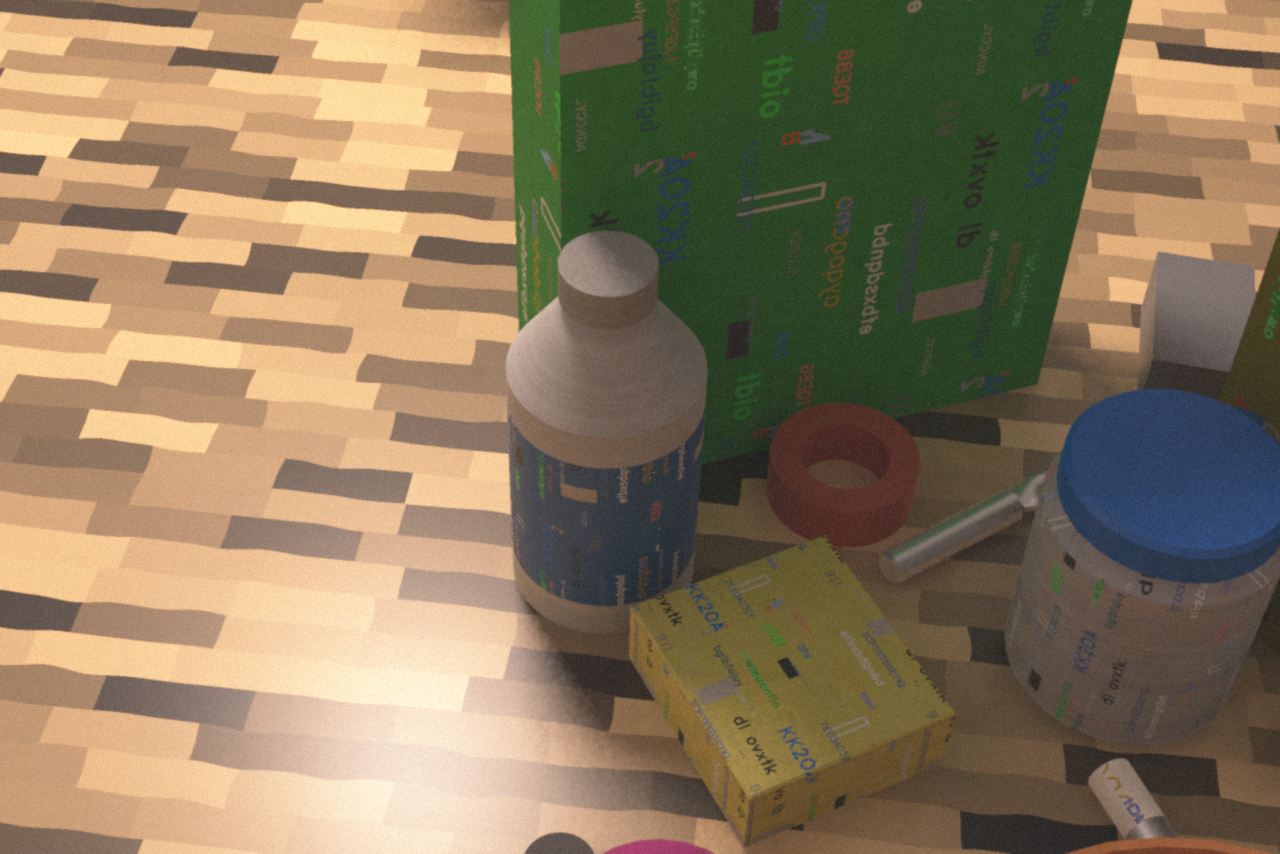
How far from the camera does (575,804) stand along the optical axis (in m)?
0.585

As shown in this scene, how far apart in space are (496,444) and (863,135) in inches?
7.29

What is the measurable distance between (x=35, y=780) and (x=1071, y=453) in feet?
1.104

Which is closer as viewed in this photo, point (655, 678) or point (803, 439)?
point (655, 678)

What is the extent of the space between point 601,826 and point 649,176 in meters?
0.202

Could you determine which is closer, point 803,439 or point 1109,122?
point 803,439

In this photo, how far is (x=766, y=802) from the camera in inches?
22.10

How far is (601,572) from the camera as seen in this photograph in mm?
609

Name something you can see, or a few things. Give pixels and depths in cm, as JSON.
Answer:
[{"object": "bottle", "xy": [604, 439], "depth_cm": 56.4}, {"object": "box", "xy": [788, 688], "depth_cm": 58.3}]

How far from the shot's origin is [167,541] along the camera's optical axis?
2.151 ft

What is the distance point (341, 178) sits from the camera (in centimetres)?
79.9

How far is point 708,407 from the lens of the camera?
666 mm

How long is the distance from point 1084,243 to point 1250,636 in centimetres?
24.8

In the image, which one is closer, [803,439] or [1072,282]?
[803,439]

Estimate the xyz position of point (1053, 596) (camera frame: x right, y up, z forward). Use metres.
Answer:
(0.128, -0.052, 0.577)

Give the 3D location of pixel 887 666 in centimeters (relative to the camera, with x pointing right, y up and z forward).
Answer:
(7.8, -7.6, 59.0)

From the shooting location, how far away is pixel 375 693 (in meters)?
0.613

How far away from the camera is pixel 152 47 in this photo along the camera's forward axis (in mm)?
863
